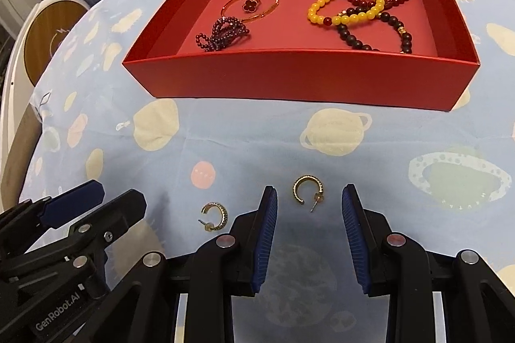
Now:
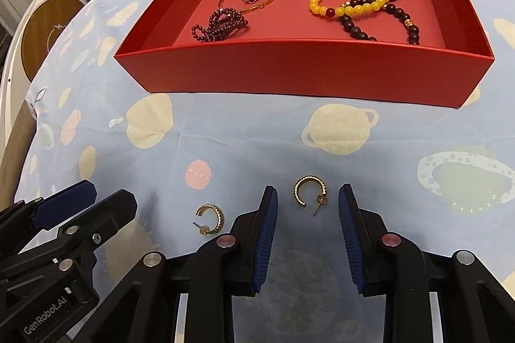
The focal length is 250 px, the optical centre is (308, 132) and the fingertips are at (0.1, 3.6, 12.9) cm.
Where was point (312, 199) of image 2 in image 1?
[309, 197]
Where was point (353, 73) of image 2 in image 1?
[348, 80]
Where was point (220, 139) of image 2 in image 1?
[223, 142]
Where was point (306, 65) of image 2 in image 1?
[304, 73]
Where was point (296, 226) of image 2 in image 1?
[294, 222]
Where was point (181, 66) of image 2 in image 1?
[186, 74]
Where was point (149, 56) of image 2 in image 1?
[155, 64]
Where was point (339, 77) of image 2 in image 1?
[335, 84]
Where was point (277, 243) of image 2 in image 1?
[276, 239]
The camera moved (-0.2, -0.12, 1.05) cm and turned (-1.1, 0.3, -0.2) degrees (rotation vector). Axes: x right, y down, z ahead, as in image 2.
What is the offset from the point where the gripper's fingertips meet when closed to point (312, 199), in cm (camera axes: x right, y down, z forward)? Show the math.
Same point in image 1: (309, 197)
Lens distortion: small
Corrected for the turn = (309, 197) rotated by (1.1, -0.3, 0.2) degrees = (307, 192)
Disparity in y = 192 - 199 = -7 px, too small to triangulate
Estimated depth ≈ 13.0 cm
Right of the camera = (x - centre x) · depth / focal length = (312 - 308) · 13.0 / 250 = 0.2 cm
Down from the camera = (y - centre y) · depth / focal length = (199 - 132) · 13.0 / 250 = 3.5 cm
From the fingertips = (right, down, depth) - fingertips = (0.2, 3.5, 13.0) - (0.1, 3.6, 12.9) = (0.1, -0.1, 0.1) cm
If I closed now, would that point be between the fingertips? yes
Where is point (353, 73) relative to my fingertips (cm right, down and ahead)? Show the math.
Same point in image 1: (348, 80)
Lens distortion: small
Corrected for the turn = (348, 80) rotated by (1.1, -0.3, 0.2) degrees = (347, 75)
Disparity in x = 347 - 353 = -6 px, too small to triangulate
Estimated depth ≈ 12.8 cm
Right of the camera = (x - centre x) · depth / focal length = (353 - 308) · 12.8 / 250 = 2.3 cm
Down from the camera = (y - centre y) · depth / focal length = (73 - 132) · 12.8 / 250 = -3.0 cm
From the fingertips = (right, down, depth) - fingertips = (2.3, -3.0, 12.8) - (0.1, 3.6, 12.9) = (2.2, -6.6, -0.1) cm
If I closed now, would that point be between the fingertips? no
